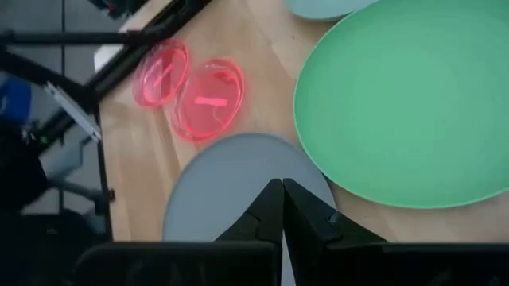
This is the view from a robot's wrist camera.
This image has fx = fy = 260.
The distance from the gripper fingertips to the green plate at (x=402, y=98) is what?
[A] 50 cm
[B] 99 cm
[C] 199 cm
[D] 25 cm
Answer: [D]
The distance from the gripper fingertips to the large grey plate at (x=225, y=177) is what?
[A] 27 cm
[B] 17 cm
Answer: [A]
